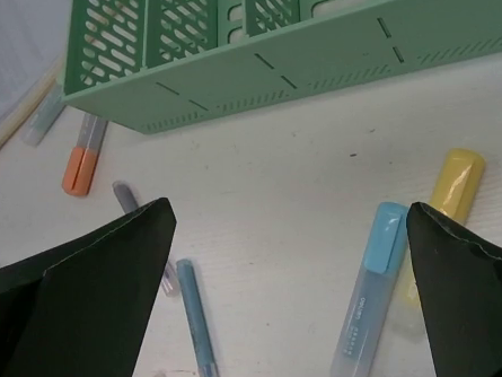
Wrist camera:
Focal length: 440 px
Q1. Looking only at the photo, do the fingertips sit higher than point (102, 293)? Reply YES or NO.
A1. YES.

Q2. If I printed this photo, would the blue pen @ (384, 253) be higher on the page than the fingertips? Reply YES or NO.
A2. NO.

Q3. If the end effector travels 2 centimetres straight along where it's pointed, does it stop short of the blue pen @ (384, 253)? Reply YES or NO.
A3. YES

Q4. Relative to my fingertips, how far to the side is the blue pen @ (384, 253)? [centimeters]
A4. The side offset from the fingertips to the blue pen @ (384, 253) works out to 5.4 centimetres to the right.

